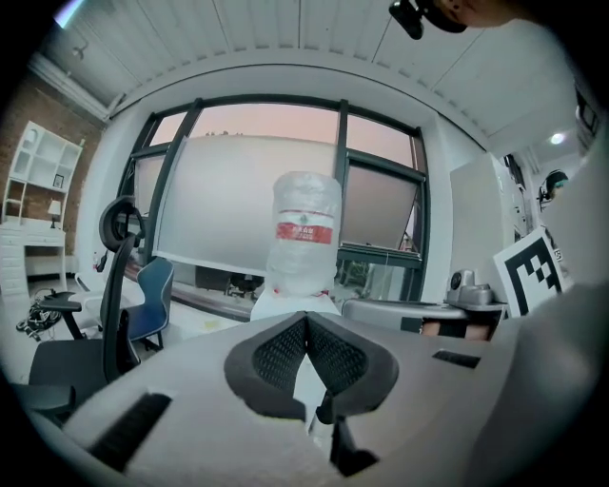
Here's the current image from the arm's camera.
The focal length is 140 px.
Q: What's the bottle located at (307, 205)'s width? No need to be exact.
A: approx. 21 centimetres
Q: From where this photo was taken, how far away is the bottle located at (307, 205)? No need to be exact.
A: approx. 45 centimetres
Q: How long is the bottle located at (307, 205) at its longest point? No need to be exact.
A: approx. 42 centimetres
